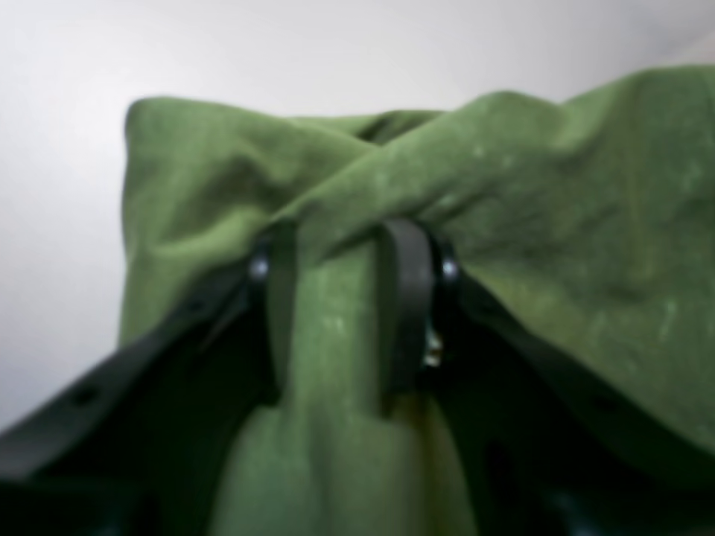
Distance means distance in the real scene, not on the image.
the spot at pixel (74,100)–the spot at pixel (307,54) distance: 7.2 centimetres
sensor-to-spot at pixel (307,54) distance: 13.5 centimetres
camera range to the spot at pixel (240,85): 12.6 centimetres
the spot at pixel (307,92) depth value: 13.4 centimetres
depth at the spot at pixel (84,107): 10.9 centimetres
